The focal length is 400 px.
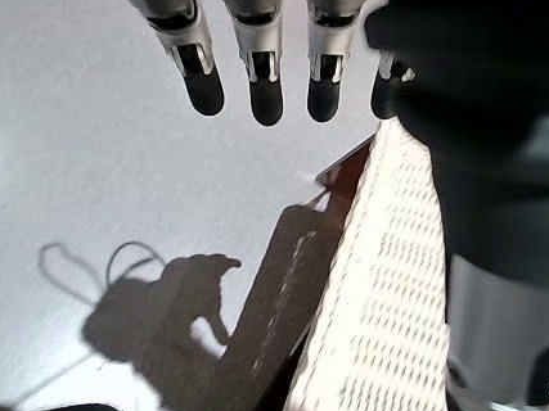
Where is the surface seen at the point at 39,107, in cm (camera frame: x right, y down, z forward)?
(-33.9, -14.1, 59.1)

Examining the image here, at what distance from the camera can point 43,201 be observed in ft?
1.831

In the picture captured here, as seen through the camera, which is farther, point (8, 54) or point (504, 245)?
point (8, 54)

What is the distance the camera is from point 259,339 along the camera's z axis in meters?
0.578

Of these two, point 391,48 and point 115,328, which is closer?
point 391,48

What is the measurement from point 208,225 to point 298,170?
17.5 centimetres

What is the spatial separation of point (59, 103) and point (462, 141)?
65.3cm

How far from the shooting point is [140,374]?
53.3 cm

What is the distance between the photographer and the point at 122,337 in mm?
540

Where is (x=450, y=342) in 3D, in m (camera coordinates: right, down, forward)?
(0.042, 0.032, 0.094)

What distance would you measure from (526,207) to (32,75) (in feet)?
2.278

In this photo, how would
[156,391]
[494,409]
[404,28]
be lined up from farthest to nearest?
[156,391] → [494,409] → [404,28]

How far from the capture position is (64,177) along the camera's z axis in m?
0.573

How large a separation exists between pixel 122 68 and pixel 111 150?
13.7cm

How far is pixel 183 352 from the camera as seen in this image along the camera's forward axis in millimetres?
553

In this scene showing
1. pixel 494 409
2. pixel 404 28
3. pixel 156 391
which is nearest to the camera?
pixel 404 28

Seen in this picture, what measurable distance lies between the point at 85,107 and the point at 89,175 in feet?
0.347

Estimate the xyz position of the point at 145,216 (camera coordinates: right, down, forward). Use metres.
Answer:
(-0.187, 0.017, 0.586)

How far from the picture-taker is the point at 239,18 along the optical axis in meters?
0.141

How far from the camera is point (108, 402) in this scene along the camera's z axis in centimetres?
51.4

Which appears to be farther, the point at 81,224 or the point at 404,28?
the point at 81,224

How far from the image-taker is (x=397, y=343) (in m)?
0.309

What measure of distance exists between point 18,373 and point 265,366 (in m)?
0.318
